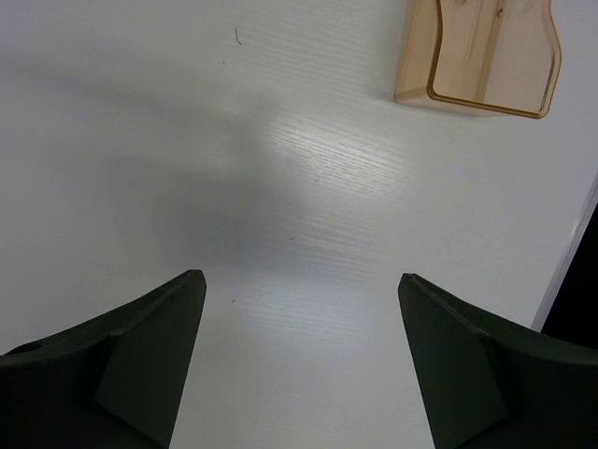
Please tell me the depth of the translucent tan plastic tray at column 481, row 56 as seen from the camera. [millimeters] 268
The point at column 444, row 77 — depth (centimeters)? 26.8
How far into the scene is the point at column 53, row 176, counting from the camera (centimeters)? 24.8
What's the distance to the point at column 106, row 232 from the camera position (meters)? 0.263
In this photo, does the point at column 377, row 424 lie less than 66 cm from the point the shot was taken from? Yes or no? Yes
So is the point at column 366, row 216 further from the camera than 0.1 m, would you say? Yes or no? Yes
